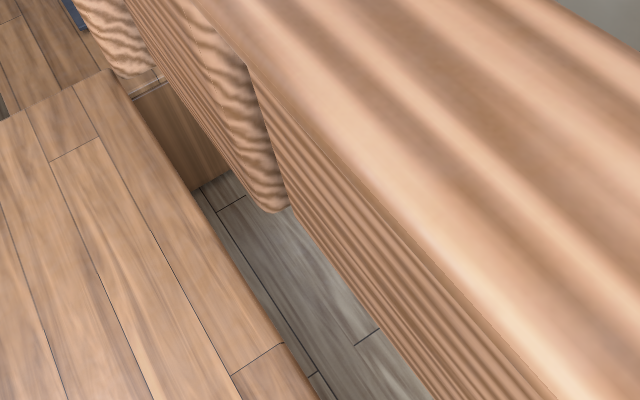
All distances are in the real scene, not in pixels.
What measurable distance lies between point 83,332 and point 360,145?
0.992 metres

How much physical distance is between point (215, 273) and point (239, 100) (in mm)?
397

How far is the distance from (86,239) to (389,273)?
31.07 inches

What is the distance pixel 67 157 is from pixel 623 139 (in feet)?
4.474

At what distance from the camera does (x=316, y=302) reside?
1871 millimetres

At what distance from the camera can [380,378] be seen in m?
1.701

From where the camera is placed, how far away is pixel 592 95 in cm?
30.2

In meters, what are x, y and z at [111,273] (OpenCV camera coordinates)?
(-0.452, 0.159, 1.172)

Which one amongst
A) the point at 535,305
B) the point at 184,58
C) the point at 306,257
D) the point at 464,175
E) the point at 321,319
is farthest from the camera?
the point at 306,257

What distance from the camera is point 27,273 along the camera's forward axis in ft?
3.939

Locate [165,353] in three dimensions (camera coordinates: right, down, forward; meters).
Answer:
(-0.301, 0.299, 1.055)

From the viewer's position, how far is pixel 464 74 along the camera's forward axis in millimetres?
323

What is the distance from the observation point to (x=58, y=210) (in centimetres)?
128.9

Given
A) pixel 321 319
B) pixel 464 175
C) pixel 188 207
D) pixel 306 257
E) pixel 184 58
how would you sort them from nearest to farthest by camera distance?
pixel 464 175
pixel 184 58
pixel 188 207
pixel 321 319
pixel 306 257

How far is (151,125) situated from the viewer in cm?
186.4

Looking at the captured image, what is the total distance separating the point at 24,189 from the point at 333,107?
1.259 meters

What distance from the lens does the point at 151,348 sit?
1.065 m

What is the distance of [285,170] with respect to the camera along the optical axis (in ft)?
3.301

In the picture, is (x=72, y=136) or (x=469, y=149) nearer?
(x=469, y=149)

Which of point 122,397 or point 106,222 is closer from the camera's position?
point 122,397

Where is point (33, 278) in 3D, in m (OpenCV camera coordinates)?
(-0.631, 0.173, 1.191)

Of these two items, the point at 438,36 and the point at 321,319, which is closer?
the point at 438,36

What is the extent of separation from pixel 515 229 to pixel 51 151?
139.3 cm
